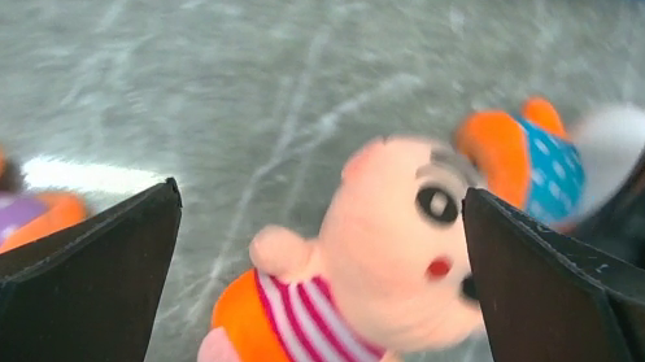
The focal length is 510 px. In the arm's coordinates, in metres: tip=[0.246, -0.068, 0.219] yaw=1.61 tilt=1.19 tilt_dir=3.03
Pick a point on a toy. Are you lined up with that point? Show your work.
Toy: pixel (312, 328)
Spot straight below the gripper: (223, 243)
Offset right in the image ≈ 0.034 m
Offset up in the image ≈ -0.046 m
Image right, in the arm's axes = (cos(yaw), sin(yaw)) = (cos(1.61), sin(1.61)) = (-0.039, 0.999)
Image up, in the arm's axes = (-sin(yaw), cos(yaw)) = (-0.999, -0.039)
Move = offset right × image right + offset up × image up = 0.034 × (-0.039, 0.999) + (-0.046) × (-0.999, -0.039) = (0.045, 0.036) m
Goal = tip + move = (0.246, -0.068) + (0.045, 0.036) = (0.291, -0.032) m
Distance to move = √(0.045² + 0.036²) = 0.058 m
Lined up (within 0.02 m)? 0.058 ≥ 0.02, so no
